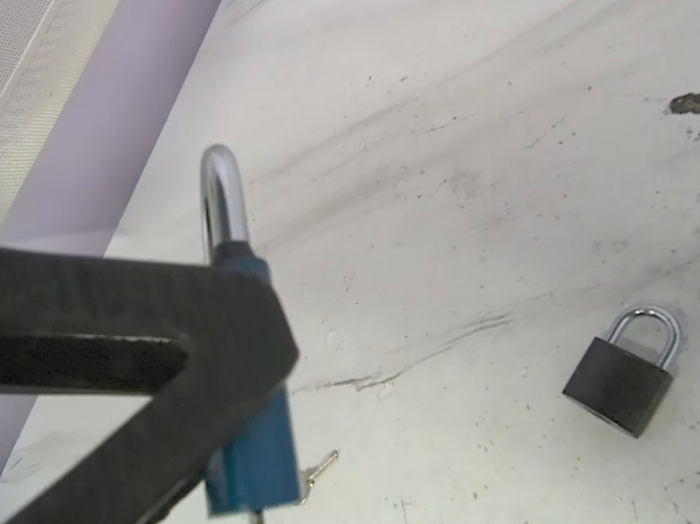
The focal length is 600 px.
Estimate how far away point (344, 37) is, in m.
0.52
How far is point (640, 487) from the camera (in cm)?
24.0
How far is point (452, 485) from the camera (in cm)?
29.0
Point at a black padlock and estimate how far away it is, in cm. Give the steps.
Position in the image: (618, 383)
Opposite edges: (599, 416), (664, 309)
Apparent size = sqrt((664 - 599)^2 + (416 - 309)^2) = 125 px
Physical size: about 5.3 cm
Distance from the camera = focal length * physical size / apparent size = 600 * 5.3 / 125 = 25.4 cm
